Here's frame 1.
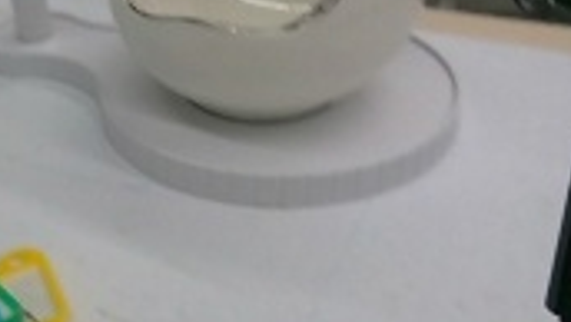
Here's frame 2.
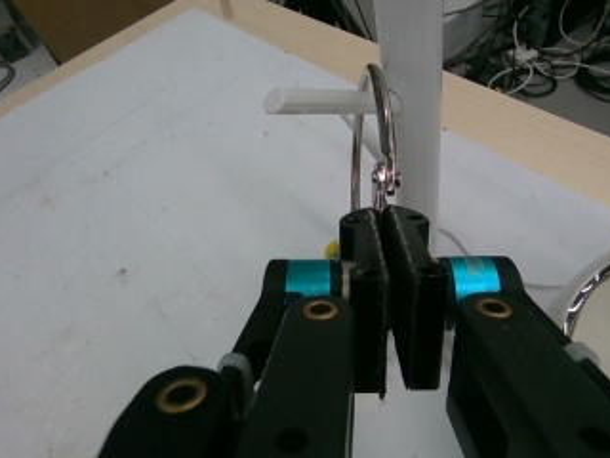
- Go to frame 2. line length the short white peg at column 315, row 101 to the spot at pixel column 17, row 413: 266 mm
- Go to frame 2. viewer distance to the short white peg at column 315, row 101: 116 mm
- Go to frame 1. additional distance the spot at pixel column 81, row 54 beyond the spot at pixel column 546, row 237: 82 mm
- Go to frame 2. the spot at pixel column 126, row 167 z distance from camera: 373 mm
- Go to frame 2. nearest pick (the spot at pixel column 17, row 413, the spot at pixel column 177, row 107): the spot at pixel column 17, row 413
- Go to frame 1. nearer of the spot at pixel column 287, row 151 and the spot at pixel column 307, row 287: the spot at pixel column 307, row 287
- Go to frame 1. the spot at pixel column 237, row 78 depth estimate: 284 mm
